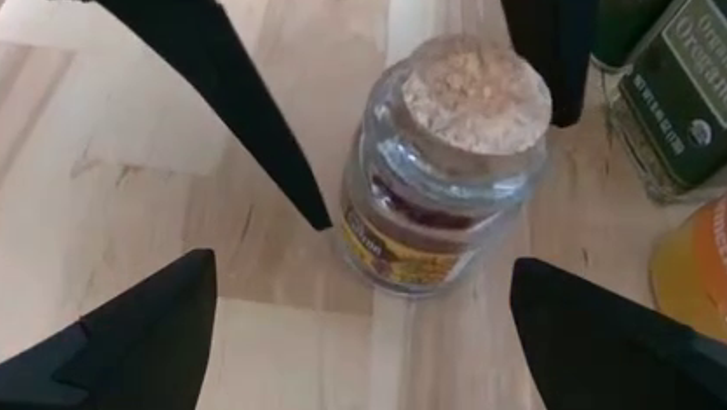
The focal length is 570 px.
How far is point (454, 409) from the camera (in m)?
0.137
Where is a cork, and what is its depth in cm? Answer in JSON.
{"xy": [473, 89], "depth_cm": 10.9}
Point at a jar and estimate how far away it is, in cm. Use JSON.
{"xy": [445, 163], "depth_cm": 10.6}
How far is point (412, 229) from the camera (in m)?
0.120
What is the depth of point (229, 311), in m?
0.144
